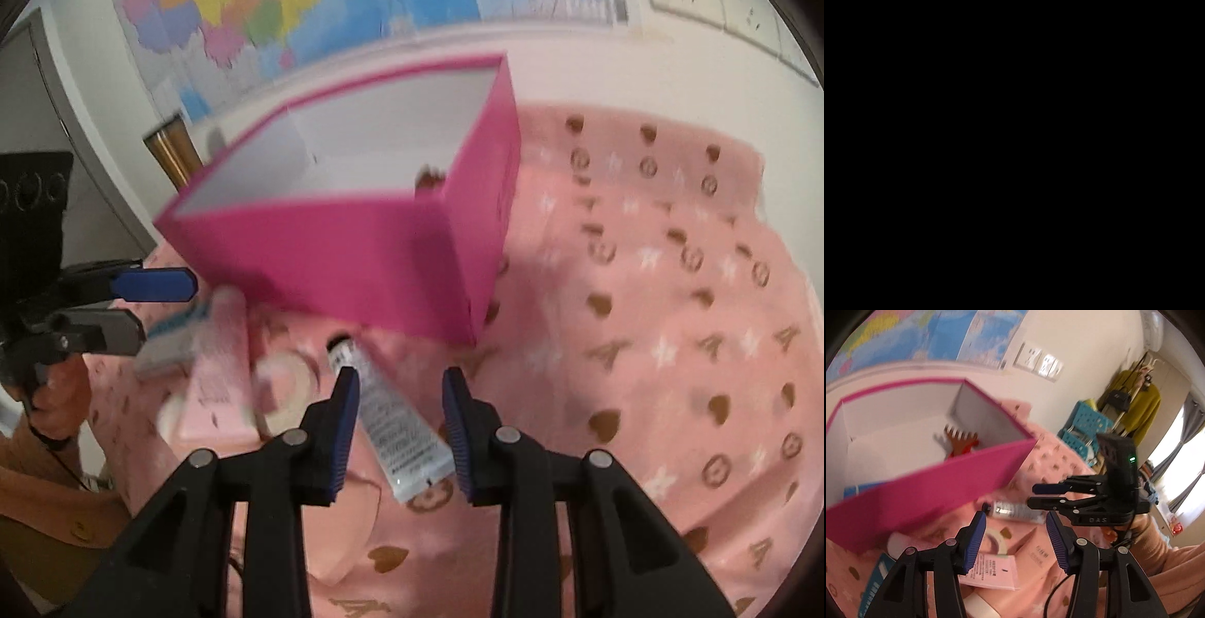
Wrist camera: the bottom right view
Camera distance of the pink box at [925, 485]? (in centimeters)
10.7 centimeters
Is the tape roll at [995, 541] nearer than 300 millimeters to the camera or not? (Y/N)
Y
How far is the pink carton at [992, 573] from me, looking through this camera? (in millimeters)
124 millimeters
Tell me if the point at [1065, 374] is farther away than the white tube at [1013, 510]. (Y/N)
Y
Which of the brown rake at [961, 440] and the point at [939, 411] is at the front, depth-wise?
The brown rake at [961, 440]
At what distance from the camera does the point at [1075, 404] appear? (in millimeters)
748 millimeters
